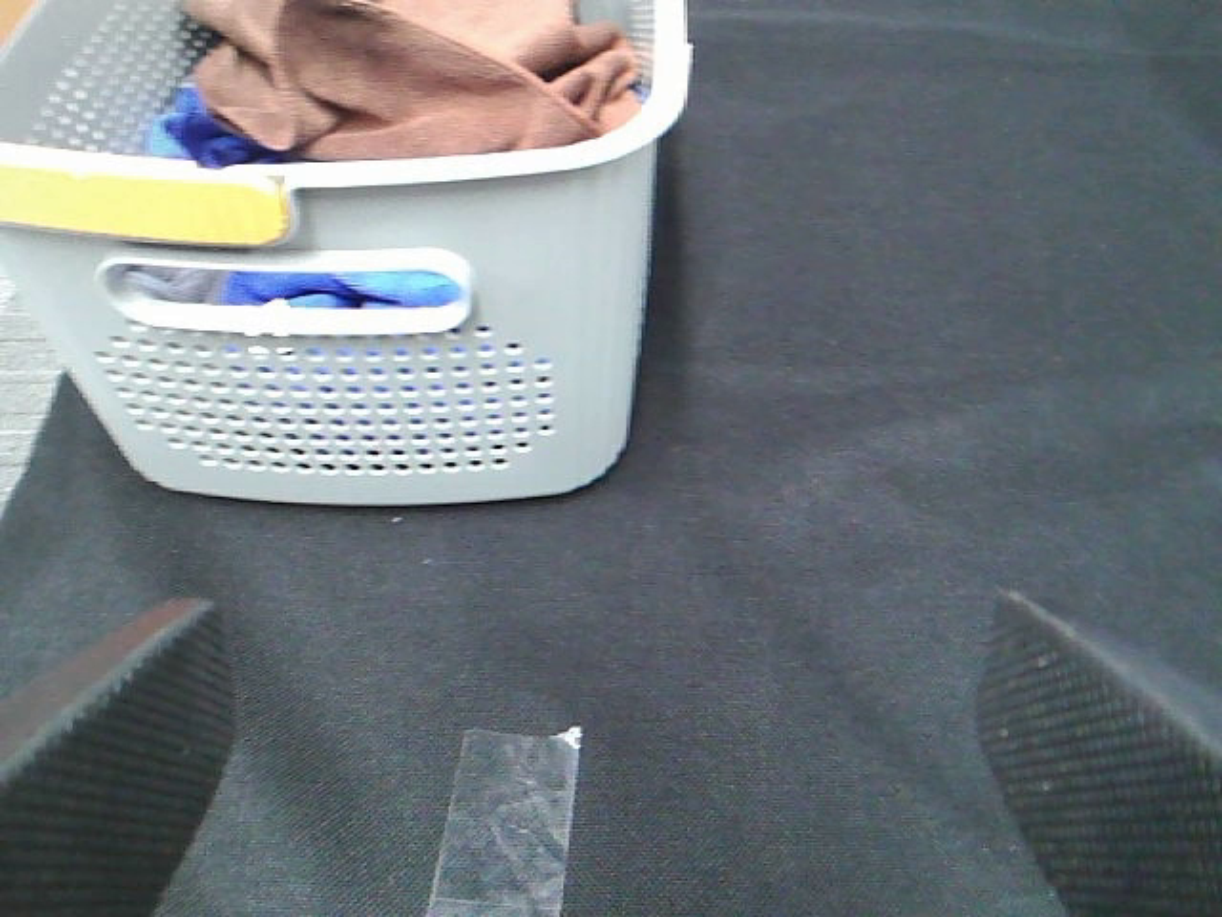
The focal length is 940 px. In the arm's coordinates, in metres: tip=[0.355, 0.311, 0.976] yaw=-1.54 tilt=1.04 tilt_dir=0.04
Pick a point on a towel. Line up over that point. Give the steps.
Towel: at (411, 77)
Spot straight below the gripper: below the image
Offset right in the image ≈ -0.094 m
Offset up in the image ≈ 0.368 m
Image right, in the arm's axes = (cos(yaw), sin(yaw)) = (cos(-1.54), sin(-1.54)) = (0.031, -1.000)
Image up, in the arm's axes = (-sin(yaw), cos(yaw)) = (1.000, 0.031)
Move = offset right × image right + offset up × image up = -0.094 × (0.031, -1.000) + 0.368 × (1.000, 0.031) = (0.365, 0.105) m
Goal = tip + move = (0.355, 0.311) + (0.365, 0.105) = (0.720, 0.416) m
Distance to move = √(0.365² + 0.105²) = 0.380 m
Already lined up (within 0.02 m)? 0.380 ≥ 0.02, so no
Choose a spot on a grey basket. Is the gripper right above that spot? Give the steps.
Grey basket: at (384, 384)
Spot straight below the gripper: below the image
Offset right in the image ≈ -0.082 m
Offset up in the image ≈ 0.181 m
Image right, in the arm's axes = (cos(yaw), sin(yaw)) = (cos(-1.54), sin(-1.54)) = (0.031, -1.000)
Image up, in the arm's axes = (-sin(yaw), cos(yaw)) = (1.000, 0.031)
Move = offset right × image right + offset up × image up = -0.082 × (0.031, -1.000) + 0.181 × (1.000, 0.031) = (0.178, 0.088) m
Goal = tip + move = (0.355, 0.311) + (0.178, 0.088) = (0.533, 0.399) m
Distance to move = √(0.178² + 0.088²) = 0.199 m
Lined up (within 0.02 m)? 0.199 ≥ 0.02, so no
